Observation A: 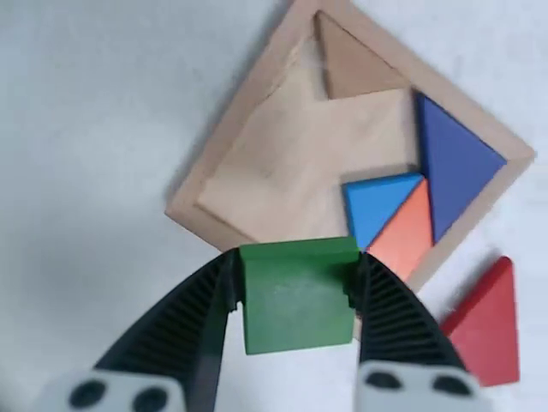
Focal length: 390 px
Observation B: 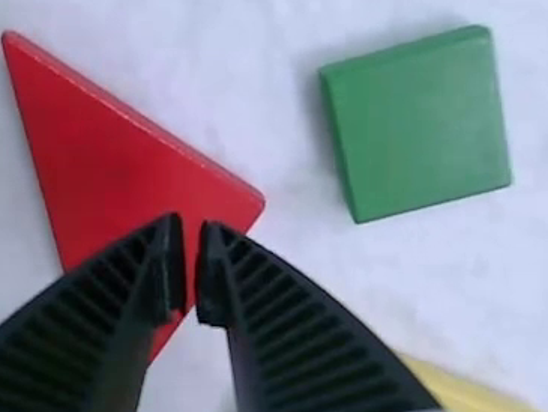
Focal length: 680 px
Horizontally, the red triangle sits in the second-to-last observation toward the right.
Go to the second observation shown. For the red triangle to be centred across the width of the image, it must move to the right.
